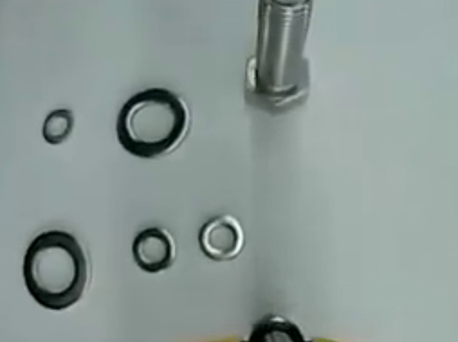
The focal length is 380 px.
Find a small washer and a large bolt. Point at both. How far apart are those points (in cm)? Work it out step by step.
Small washer: pixel (224, 220), depth ≈ 16.1 cm
Large bolt: pixel (276, 71), depth ≈ 15.4 cm
Gap in the image plane ≈ 6.6 cm
Depth gap = 16.1 - 15.4 = 0.7 cm
Distance = √(gap in the image plane² + depth gap²) = √(6.6² + 0.7²) = 6.6 cm
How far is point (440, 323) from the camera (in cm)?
14.9
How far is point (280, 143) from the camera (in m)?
0.17
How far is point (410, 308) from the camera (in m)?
0.15
